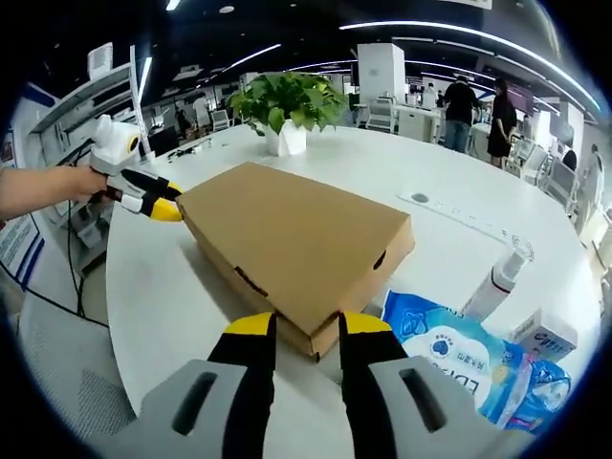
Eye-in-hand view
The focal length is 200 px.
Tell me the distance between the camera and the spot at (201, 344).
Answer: About 6.9 in.
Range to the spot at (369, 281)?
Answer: About 5.6 in.
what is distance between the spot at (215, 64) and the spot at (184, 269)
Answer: About 263.5 in.
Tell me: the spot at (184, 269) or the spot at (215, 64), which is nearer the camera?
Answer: The spot at (184, 269).
